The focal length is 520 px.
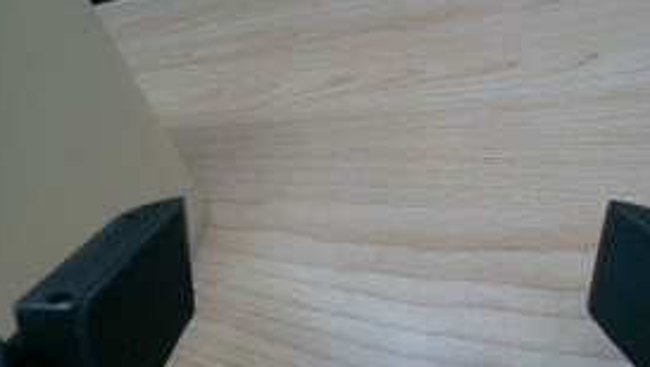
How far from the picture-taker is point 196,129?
297mm

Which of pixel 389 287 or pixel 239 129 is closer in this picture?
pixel 389 287

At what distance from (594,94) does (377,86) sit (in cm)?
10.1

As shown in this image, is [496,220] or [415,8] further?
[415,8]

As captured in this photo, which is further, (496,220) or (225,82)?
(225,82)

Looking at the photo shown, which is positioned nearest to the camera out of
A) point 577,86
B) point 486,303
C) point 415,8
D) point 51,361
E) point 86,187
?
point 51,361

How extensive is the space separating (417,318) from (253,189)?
0.107 metres

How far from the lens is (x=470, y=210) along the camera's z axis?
0.173 meters

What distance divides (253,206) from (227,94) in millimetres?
120

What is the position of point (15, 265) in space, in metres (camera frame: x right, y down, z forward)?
(-0.074, 0.020, 0.125)

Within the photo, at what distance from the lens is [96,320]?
68 millimetres

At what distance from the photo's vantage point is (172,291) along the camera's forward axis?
9.3 cm

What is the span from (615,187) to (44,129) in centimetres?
16.9

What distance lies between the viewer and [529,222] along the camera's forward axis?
0.160m

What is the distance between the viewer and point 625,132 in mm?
176

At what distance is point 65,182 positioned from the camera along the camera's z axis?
156mm

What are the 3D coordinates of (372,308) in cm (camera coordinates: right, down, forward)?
(1.5, 3.8, 15.6)

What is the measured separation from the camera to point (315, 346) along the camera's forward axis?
15.3 centimetres

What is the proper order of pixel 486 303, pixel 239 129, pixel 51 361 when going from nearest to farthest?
1. pixel 51 361
2. pixel 486 303
3. pixel 239 129

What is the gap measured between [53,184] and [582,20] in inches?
9.11

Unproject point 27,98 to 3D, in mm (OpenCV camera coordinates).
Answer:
(-81, -23, 143)

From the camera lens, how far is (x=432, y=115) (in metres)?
0.224

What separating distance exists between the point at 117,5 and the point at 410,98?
0.537 metres
